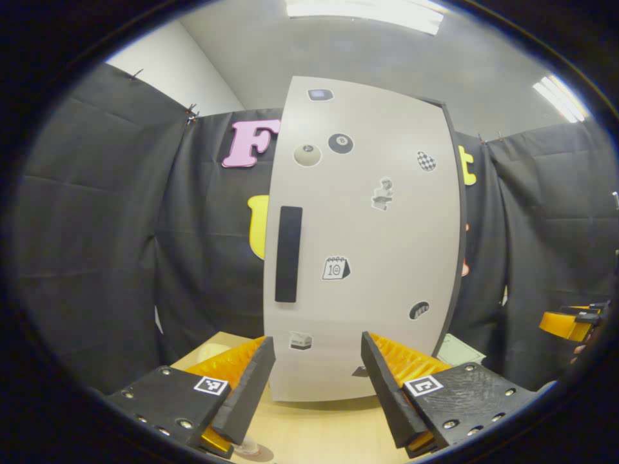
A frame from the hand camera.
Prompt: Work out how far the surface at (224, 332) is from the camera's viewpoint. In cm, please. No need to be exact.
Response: It's roughly 84 cm from the lens.

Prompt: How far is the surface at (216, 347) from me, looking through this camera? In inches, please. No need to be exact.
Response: It's 22 in away.

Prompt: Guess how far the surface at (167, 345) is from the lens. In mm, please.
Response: The camera is 800 mm from the surface at (167, 345).

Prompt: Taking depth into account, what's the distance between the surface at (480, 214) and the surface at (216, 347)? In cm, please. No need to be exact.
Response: Just about 143 cm.

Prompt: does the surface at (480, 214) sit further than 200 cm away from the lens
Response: nope

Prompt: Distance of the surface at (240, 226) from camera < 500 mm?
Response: nope

